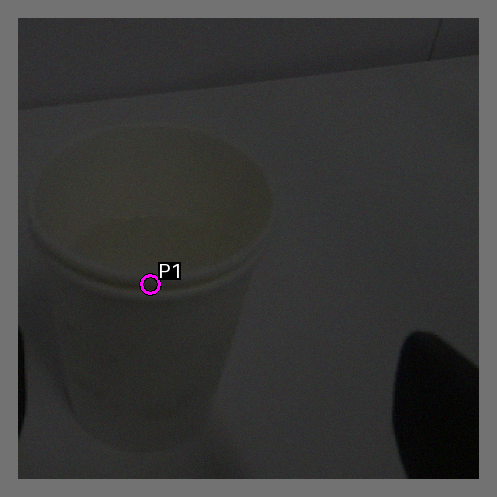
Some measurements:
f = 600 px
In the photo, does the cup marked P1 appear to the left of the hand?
Yes.
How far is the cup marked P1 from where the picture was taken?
~0.149 m.
